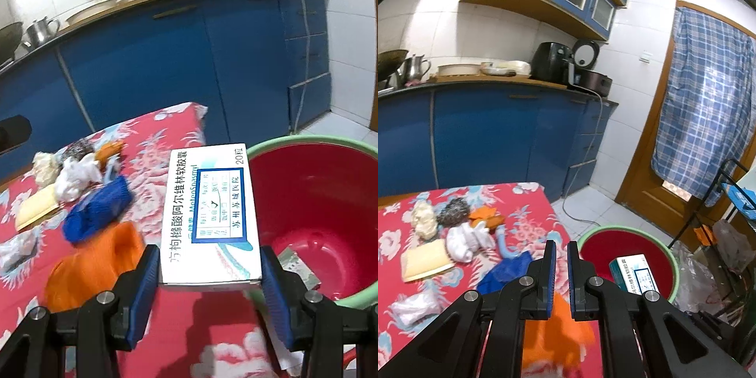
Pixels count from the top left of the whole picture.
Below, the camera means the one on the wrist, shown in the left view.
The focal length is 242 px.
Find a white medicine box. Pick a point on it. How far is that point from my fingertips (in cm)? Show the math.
Where the fingertips would meet: at (212, 255), depth: about 12.9 cm
White medicine box: at (212, 212), depth: about 12.5 cm
Forward = object depth - fingertip depth = 12.5 - 12.9 = -0.4 cm
Right of the fingertips: about 0.0 cm
Down from the fingertips: about -2.4 cm
Total distance = sqrt(forward^2 + right^2 + down^2) = sqrt((-0.4)^2 + 0.0^2 + (-2.4)^2) = 2.4 cm
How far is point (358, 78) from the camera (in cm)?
103.7
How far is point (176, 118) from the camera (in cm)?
40.2
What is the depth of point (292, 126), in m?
1.182
